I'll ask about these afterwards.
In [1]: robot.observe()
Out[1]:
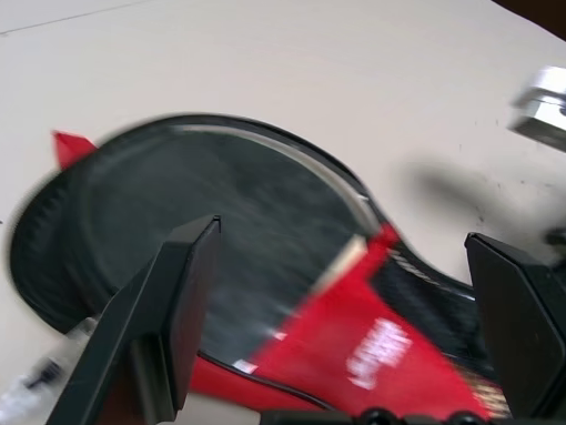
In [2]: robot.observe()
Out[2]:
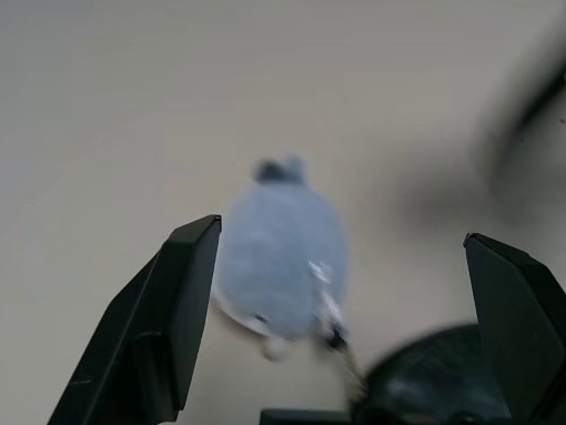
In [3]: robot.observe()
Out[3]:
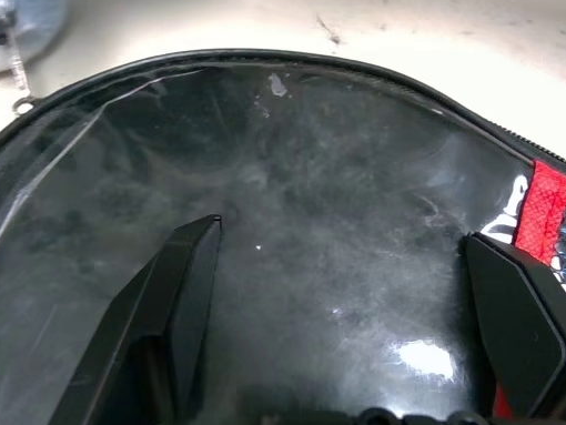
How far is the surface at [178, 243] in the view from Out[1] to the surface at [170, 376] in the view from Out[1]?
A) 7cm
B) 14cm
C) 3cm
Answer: C)
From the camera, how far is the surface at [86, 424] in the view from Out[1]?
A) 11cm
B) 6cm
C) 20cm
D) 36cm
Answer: B)
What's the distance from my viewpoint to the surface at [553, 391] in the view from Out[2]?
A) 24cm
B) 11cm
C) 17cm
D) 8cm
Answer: D)
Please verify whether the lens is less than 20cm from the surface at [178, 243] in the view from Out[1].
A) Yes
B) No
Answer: A)
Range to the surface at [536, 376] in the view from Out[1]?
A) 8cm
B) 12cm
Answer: A)
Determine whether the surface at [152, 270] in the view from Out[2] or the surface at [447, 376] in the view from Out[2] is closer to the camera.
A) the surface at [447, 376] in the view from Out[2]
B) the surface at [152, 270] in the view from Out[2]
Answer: B)
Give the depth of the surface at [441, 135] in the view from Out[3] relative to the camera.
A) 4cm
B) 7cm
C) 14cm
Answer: C)
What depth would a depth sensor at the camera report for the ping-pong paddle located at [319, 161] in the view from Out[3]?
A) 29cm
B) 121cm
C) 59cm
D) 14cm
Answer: D)
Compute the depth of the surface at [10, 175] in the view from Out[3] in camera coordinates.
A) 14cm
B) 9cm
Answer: A)
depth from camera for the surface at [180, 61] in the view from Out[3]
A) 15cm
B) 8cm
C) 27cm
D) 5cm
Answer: A)
